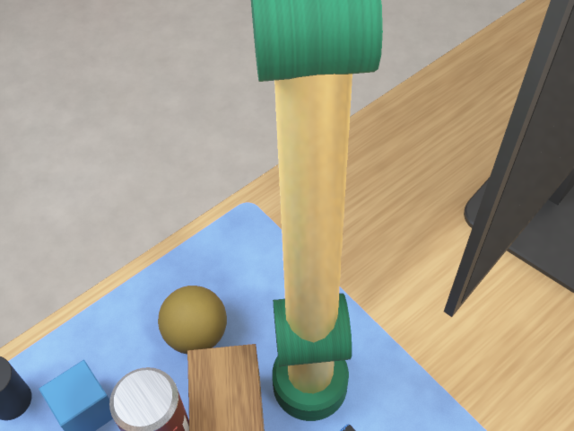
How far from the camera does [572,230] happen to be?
0.790 m

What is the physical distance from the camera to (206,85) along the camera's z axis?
1.933 meters

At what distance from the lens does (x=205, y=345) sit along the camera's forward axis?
2.262ft

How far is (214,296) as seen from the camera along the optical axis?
702 millimetres

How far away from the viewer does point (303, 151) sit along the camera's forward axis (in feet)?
1.334

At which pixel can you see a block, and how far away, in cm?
[77,400], 64.6 cm

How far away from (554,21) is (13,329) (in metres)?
1.427

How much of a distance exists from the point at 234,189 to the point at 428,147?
912 mm

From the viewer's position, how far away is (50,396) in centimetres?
64.9

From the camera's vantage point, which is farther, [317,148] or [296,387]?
[296,387]

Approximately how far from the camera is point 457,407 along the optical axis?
0.690 metres

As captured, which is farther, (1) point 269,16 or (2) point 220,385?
(2) point 220,385

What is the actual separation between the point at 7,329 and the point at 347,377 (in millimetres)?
1079

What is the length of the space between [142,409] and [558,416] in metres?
0.389

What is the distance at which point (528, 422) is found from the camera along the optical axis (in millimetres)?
681

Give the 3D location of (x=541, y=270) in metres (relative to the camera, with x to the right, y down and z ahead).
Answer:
(0.268, 0.058, 0.768)

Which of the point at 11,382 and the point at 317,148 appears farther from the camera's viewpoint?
the point at 11,382

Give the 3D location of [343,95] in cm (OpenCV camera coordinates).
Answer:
(2.9, -6.3, 38.2)
